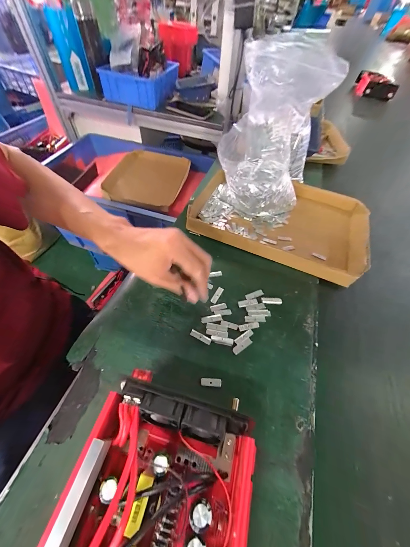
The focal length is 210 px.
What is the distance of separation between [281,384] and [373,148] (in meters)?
1.835

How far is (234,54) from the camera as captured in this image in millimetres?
556

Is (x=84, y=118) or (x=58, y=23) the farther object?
(x=84, y=118)

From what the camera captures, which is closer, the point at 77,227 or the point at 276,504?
the point at 276,504

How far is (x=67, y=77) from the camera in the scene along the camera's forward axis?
77.5 cm

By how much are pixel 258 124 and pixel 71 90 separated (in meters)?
0.838

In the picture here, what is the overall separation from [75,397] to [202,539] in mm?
183

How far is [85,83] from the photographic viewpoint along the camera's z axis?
0.777m

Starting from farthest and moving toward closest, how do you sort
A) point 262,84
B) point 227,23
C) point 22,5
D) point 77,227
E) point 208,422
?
point 22,5
point 227,23
point 262,84
point 77,227
point 208,422

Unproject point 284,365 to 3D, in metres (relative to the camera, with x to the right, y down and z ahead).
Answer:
(0.103, 0.120, 0.272)

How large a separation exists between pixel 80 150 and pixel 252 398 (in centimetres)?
112.3

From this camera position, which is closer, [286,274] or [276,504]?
[276,504]

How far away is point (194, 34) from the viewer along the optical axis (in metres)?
0.821

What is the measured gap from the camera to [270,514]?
0.195 meters

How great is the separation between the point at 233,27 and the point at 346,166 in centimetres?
151.0

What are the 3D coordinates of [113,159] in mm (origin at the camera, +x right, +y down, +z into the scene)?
(-388, -485, 894)

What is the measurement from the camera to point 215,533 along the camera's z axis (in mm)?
176

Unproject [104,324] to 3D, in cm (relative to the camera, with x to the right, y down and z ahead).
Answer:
(-14.3, 7.2, 30.0)

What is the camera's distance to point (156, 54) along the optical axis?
28.50 inches

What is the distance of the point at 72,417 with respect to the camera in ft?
0.768

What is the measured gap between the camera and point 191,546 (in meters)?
0.153

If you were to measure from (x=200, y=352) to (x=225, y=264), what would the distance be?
158 millimetres

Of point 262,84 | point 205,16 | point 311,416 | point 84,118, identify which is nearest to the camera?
point 311,416
